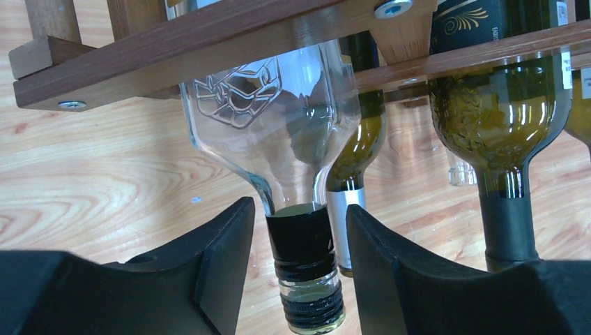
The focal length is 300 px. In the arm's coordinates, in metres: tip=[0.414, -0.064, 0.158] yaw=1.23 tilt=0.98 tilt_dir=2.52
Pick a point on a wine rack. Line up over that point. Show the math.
Wine rack: pixel (174, 49)
Going straight down, the gripper lands at: (299, 207)
Offset right in the picture ≈ -0.058 m
Offset up in the picture ≈ 0.043 m
Picture right, in the arm's axes = (cos(yaw), sin(yaw)) = (cos(1.23), sin(1.23)) = (0.334, 0.942)
Picture up, in the arm's axes = (-sin(yaw), cos(yaw)) = (-0.942, 0.334)
Move = offset right * picture right + offset up * picture up = -0.058 * (0.334, 0.942) + 0.043 * (-0.942, 0.334) = (-0.060, -0.040) m
Goal = tip + move = (0.414, -0.064) + (-0.060, -0.040) = (0.354, -0.104) m
Distance to move = sqrt((-0.060)^2 + (-0.040)^2) = 0.072 m
Lined up before the move (within 0.02 m)? 0.072 >= 0.02, so no
